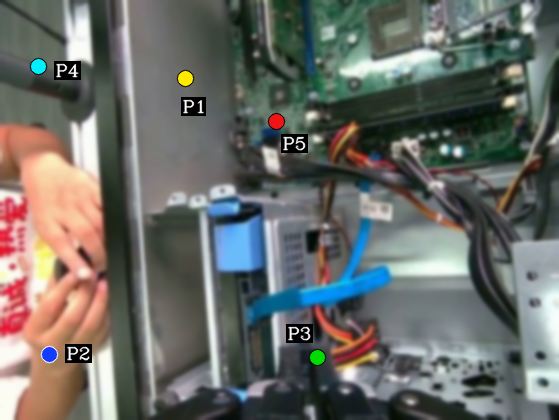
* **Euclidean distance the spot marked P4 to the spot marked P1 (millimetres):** 274
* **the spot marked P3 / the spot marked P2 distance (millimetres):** 432
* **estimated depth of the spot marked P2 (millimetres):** 438
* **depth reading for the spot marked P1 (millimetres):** 307
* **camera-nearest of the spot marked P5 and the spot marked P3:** spot marked P3
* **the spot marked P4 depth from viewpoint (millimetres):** 456
